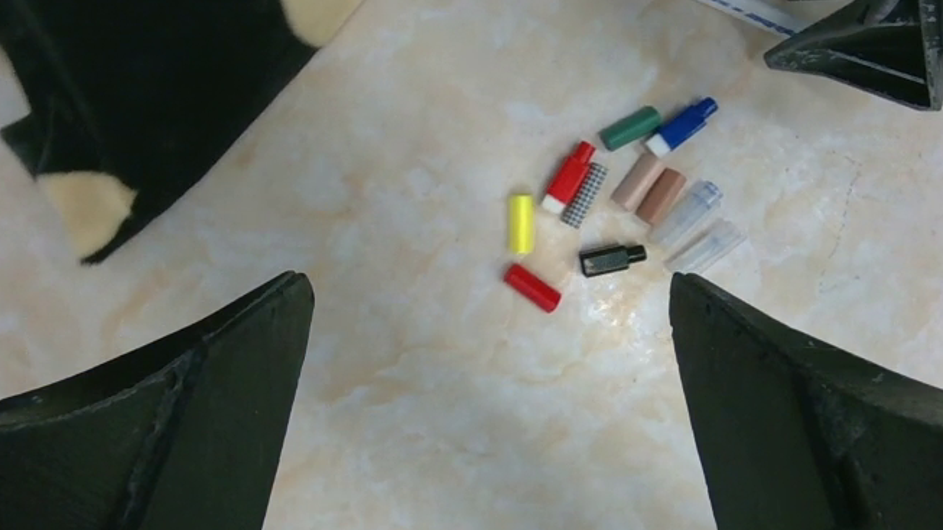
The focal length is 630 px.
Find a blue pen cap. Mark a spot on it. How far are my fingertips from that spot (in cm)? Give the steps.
Where the fingertips would meet: at (488, 292), depth ≈ 14.9 cm
Blue pen cap: at (688, 123), depth ≈ 32.0 cm
Ahead = object depth - fingertip depth = 32.0 - 14.9 = 17.1 cm
Right of the fingertips ≈ 10.3 cm
Down from the fingertips ≈ -6.4 cm
Distance = sqrt(ahead^2 + right^2 + down^2) = sqrt(17.1^2 + 10.3^2 + (-6.4)^2) = 21.0 cm
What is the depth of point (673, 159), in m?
0.33
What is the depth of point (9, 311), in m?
0.33
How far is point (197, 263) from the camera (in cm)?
32.7
